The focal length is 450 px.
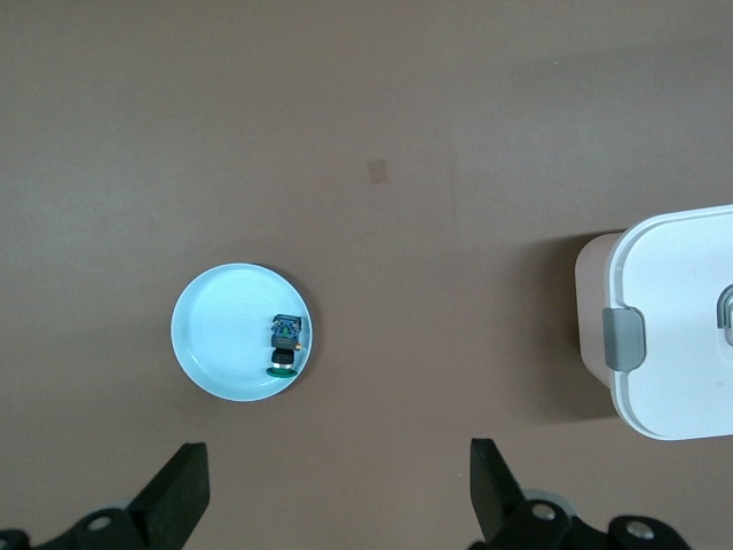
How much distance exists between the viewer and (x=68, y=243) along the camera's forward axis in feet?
1.919

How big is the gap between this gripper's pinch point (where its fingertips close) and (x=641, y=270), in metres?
0.399

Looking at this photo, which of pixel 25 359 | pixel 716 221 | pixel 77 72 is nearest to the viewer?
pixel 716 221

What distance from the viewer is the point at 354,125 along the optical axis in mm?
570

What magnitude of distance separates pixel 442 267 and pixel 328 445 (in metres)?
0.292

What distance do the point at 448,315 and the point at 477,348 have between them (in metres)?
0.061

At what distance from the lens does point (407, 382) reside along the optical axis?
0.607m

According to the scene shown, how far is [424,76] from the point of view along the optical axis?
563mm

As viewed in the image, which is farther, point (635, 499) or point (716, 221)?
point (635, 499)

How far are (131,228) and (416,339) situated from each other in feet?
1.335

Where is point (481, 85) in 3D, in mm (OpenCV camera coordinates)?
(142, -249, 565)

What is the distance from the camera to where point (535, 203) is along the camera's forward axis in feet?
1.906

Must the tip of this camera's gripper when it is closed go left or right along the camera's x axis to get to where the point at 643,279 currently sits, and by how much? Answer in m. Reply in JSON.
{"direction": "right", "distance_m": 0.282}

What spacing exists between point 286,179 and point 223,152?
88 millimetres

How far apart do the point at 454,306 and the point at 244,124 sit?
363 millimetres

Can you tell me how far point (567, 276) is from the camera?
1.941 ft

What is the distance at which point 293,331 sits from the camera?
1.887 ft

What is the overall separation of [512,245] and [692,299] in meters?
0.209

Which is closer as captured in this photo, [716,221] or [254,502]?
[716,221]

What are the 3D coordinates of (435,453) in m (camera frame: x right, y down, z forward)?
(0.092, 0.242, 0.618)

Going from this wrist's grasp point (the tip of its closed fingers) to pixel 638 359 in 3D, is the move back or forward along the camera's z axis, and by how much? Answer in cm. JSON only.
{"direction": "forward", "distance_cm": 28.2}

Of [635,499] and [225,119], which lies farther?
[635,499]

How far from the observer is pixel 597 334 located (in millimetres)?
508

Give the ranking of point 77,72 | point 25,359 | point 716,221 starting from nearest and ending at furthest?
point 716,221 → point 77,72 → point 25,359

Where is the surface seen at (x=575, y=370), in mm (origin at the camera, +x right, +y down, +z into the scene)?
(282, 124, 606)

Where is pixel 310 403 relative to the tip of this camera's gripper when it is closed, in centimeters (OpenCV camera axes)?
(-7.1, 10.8, 44.6)

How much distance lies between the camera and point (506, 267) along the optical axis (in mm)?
590
